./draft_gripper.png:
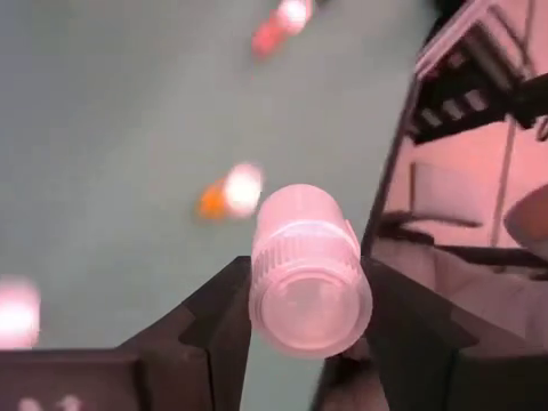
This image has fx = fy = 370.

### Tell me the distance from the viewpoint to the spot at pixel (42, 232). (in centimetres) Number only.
24.1

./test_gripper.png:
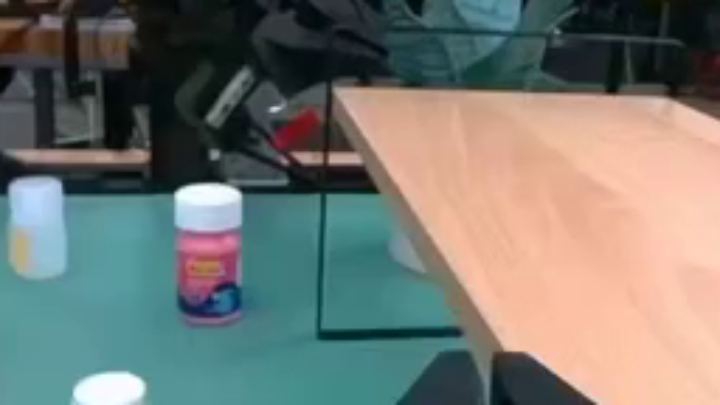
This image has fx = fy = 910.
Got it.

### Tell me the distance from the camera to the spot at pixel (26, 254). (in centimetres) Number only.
59.5

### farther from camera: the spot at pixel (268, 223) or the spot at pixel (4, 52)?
spot at pixel (4, 52)

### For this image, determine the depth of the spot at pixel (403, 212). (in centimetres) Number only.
31.6

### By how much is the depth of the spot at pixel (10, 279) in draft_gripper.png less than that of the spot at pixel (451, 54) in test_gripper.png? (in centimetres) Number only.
36.8

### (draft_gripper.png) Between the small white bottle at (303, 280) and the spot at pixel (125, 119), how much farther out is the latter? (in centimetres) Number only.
19.0

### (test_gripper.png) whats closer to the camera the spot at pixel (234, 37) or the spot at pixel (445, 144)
spot at pixel (445, 144)

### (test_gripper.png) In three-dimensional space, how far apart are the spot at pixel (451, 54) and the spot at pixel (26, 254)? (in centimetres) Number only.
30.0

